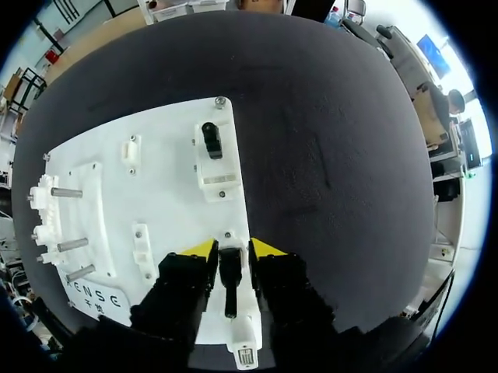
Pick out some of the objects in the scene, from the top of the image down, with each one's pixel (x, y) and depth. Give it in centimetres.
white plastic holder: [220, 180]; 11.1 cm
white plastic board: [151, 189]; 12.6 cm
white plastic holder: [142, 253]; 11.5 cm

